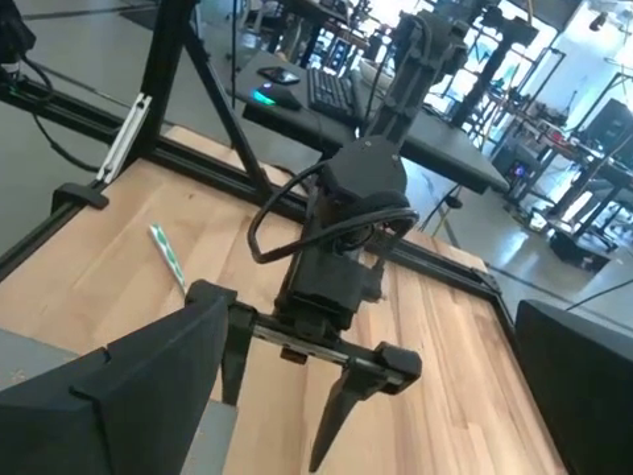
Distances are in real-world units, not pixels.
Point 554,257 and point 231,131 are 14 feet apart.
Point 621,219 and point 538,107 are 5 feet apart.
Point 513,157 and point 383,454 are 16 feet apart.
